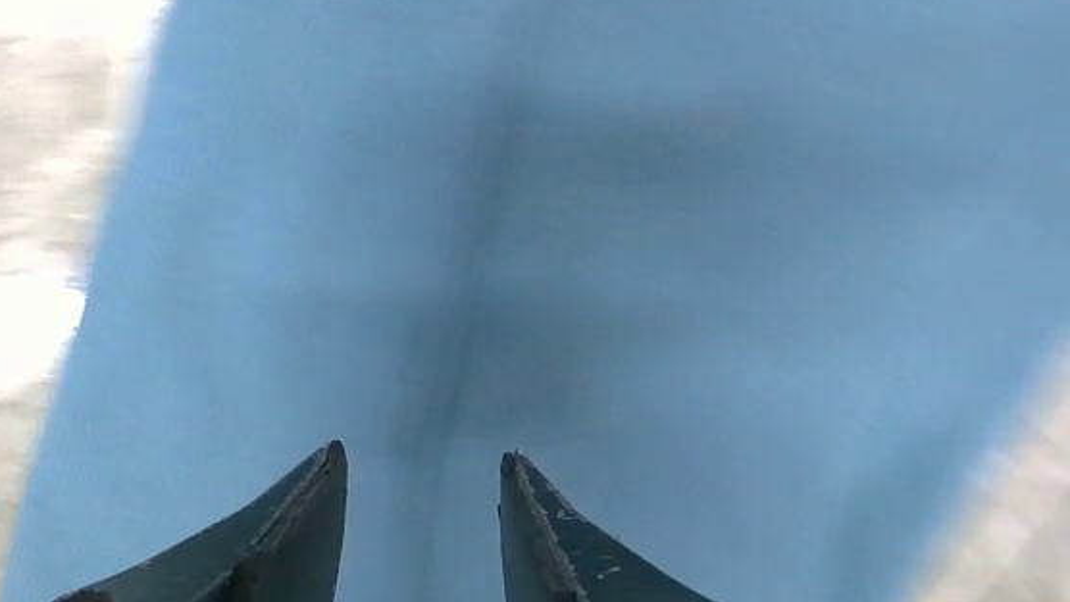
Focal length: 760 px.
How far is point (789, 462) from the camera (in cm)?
22.4
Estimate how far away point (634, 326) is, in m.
0.199
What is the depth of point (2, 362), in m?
0.177
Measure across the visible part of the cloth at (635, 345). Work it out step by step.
Physical span ≈ 27.5 cm
Opposite edges: (72, 345), (1055, 345)
Apparent span = 1055 − 72 = 983 px
